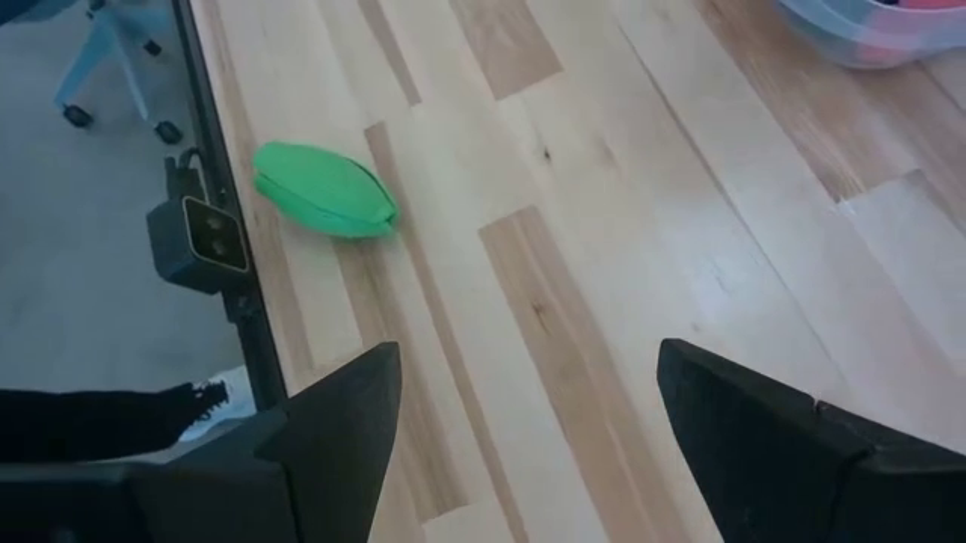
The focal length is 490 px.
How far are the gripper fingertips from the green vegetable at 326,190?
about 20.5 centimeters

